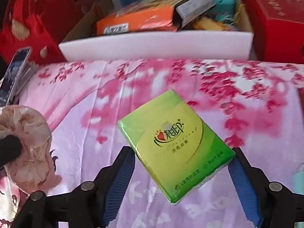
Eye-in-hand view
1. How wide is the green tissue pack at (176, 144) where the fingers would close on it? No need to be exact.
roughly 4 centimetres
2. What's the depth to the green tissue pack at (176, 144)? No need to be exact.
roughly 11 centimetres
